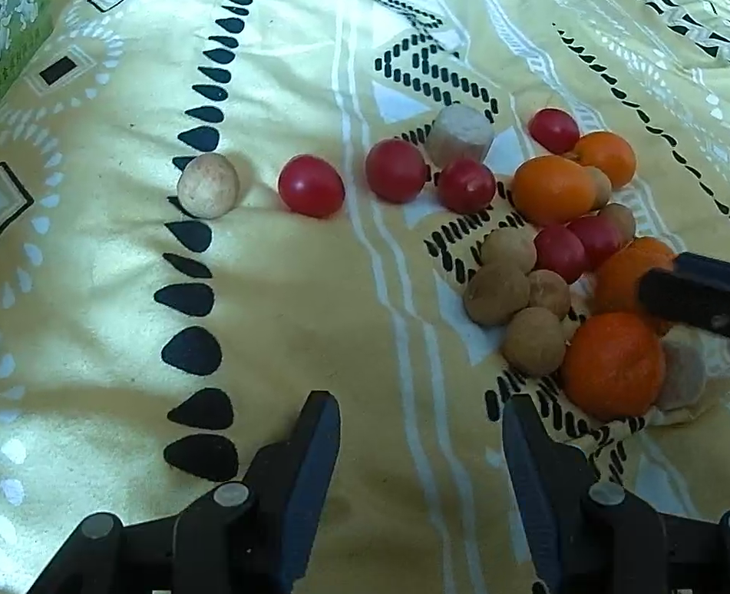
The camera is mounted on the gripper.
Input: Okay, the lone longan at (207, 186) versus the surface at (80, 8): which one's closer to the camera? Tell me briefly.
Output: The lone longan at (207, 186) is closest.
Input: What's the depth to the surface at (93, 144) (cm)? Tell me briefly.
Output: Around 16.4 centimetres.
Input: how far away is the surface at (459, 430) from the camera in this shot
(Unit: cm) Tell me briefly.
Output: Depth: 13.8 centimetres.
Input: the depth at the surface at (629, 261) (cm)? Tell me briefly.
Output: Estimated at 17.2 centimetres.
